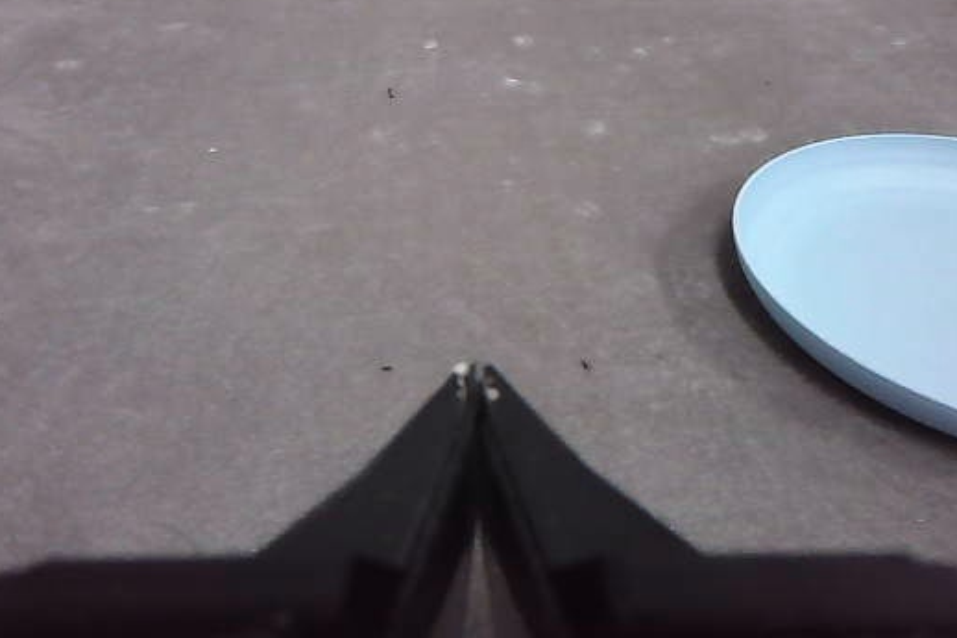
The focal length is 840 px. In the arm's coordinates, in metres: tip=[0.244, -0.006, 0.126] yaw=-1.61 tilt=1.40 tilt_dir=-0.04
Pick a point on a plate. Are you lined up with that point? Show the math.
Plate: pixel (904, 269)
Where the gripper would land if it went straight down: below the picture
Gap right in the picture ≈ 0.177 m
Gap up in the picture ≈ 0.203 m
Picture right, in the arm's axes = (cos(yaw), sin(yaw)) = (cos(-1.61), sin(-1.61)) = (-0.039, -0.999)
Picture up, in the arm's axes = (-sin(yaw), cos(yaw)) = (0.999, -0.039)
Move = gap right × picture right + gap up × picture up = 0.177 × (-0.039, -0.999) + 0.203 × (0.999, -0.039) = (0.196, -0.185) m
Target = tip + move = (0.244, -0.006) + (0.196, -0.185) = (0.440, -0.191) m
Length of the move = √(0.196² + (-0.185)²) = 0.270 m
Lined up (within 0.02 m)? 0.270 ≥ 0.02, so no
